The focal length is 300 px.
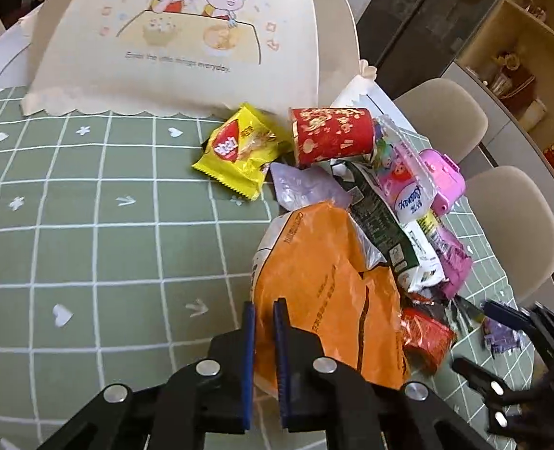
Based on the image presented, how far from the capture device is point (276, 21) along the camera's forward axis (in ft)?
0.926

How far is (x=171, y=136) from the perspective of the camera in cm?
27.6

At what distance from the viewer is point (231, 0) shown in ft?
0.849

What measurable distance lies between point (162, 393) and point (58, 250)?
17.0 cm

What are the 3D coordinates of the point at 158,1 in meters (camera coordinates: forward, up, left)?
(0.235, 0.248, 0.125)

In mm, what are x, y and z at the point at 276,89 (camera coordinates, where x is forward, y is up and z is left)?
(318, 158, 0)

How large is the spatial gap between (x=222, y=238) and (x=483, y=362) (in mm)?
360

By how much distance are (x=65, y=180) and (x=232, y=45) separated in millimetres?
223

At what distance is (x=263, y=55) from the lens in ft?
0.971

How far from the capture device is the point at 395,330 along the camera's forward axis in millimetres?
156

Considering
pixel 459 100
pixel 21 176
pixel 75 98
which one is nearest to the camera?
pixel 21 176

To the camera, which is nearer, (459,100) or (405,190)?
(405,190)

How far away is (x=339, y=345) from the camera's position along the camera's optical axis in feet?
0.419

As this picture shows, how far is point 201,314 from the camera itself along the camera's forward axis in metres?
0.193

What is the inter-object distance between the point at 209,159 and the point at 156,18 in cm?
18.1

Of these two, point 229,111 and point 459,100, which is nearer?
point 229,111

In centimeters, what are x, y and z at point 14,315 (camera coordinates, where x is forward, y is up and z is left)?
(13.0, -5.8, 17.4)

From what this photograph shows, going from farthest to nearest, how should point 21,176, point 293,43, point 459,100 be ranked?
point 459,100 → point 293,43 → point 21,176

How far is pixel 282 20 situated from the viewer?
28.3cm

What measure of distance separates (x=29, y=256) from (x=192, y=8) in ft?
0.957

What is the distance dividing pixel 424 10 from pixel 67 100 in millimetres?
1695

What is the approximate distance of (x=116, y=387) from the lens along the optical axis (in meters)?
0.061

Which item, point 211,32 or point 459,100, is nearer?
point 211,32
